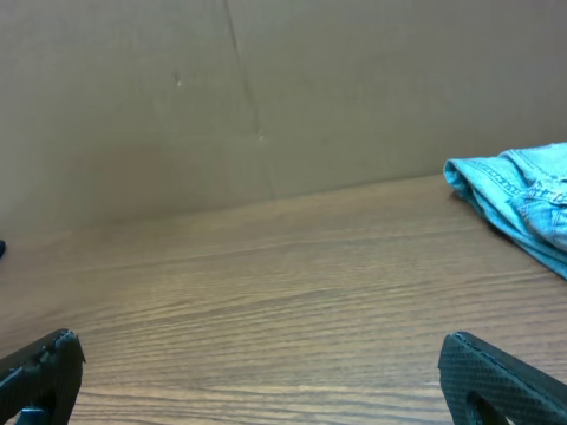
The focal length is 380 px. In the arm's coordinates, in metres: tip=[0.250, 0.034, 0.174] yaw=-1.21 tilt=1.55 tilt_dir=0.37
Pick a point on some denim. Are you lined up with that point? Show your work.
Denim: pixel (555, 193)
Spot straight below the gripper: below the image
Error right in the image ≈ 0.240 m
Error up in the image ≈ 0.242 m
Image right, in the arm's axes = (cos(yaw), sin(yaw)) = (cos(-1.21), sin(-1.21)) = (0.353, -0.936)
Image up, in the arm's axes = (-sin(yaw), cos(yaw)) = (0.936, 0.353)
Move = error right · image right + error up · image up = 0.240 · (0.353, -0.936) + 0.242 · (0.936, 0.353) = (0.311, -0.139) m
Goal = tip + move = (0.250, 0.034) + (0.311, -0.139) = (0.561, -0.105) m
Length of the move = √(0.311² + (-0.139)²) = 0.341 m
Lined up (within 0.02 m)? 0.341 ≥ 0.02, so no
